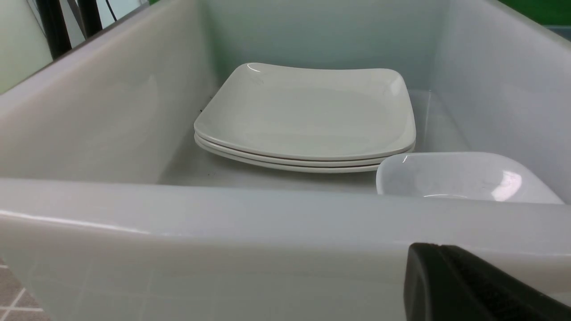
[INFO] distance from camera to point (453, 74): 51.9 cm
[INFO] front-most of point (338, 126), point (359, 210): point (359, 210)
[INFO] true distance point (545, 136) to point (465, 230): 23.2 cm
